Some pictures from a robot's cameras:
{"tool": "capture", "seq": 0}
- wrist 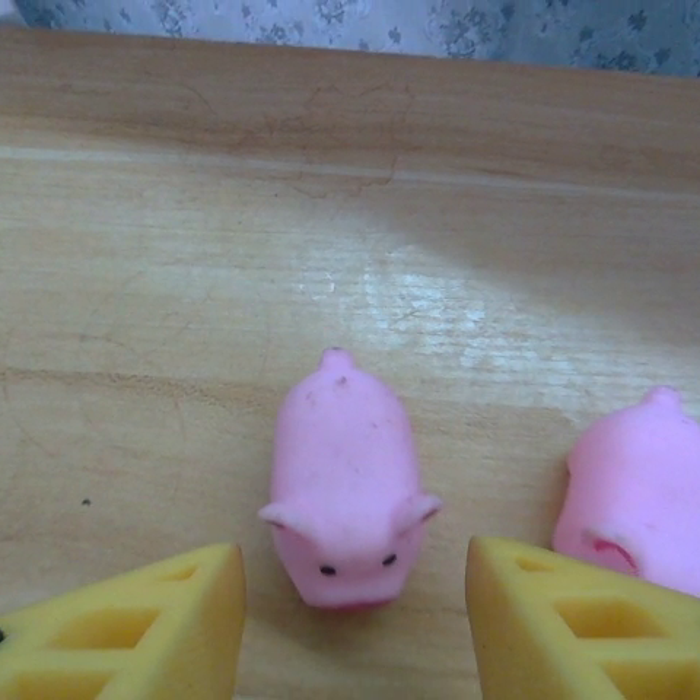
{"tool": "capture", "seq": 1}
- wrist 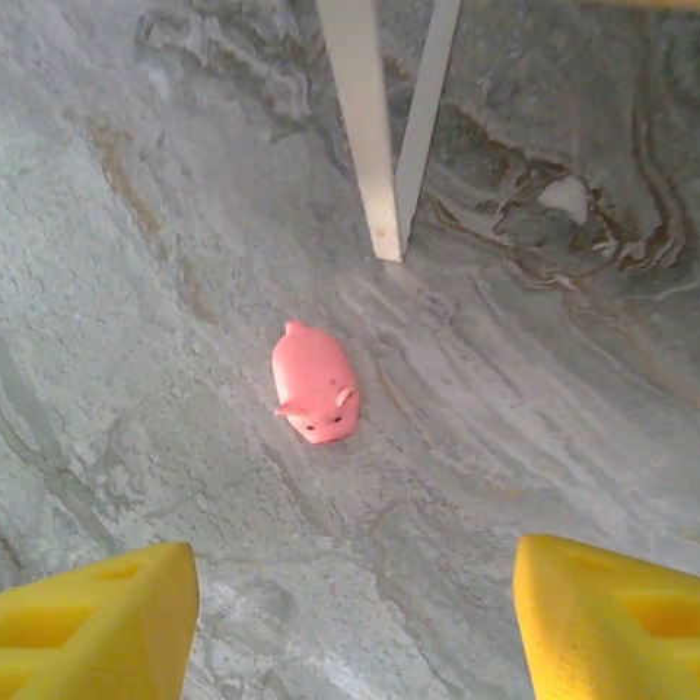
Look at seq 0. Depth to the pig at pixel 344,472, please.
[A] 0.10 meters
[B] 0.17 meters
A
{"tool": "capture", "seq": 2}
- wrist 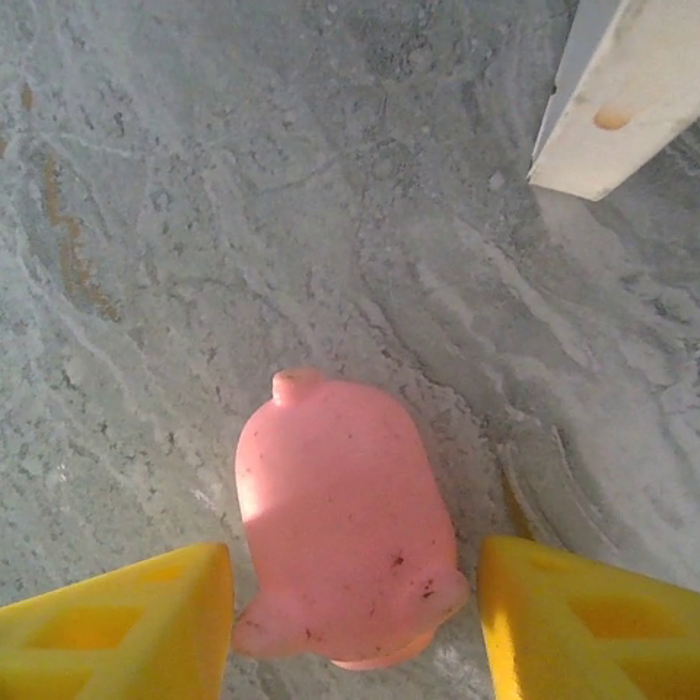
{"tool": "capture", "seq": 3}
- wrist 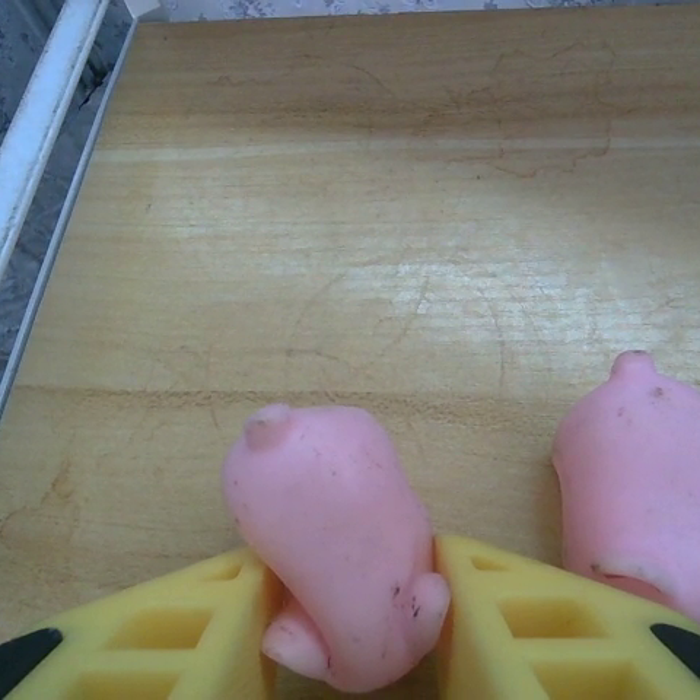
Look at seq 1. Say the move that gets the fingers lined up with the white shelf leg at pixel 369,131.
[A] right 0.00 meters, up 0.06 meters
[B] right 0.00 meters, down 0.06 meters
A
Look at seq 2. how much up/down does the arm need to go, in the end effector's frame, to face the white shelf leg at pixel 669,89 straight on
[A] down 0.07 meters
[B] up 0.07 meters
B
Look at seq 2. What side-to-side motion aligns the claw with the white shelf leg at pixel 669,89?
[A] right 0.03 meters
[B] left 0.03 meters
A
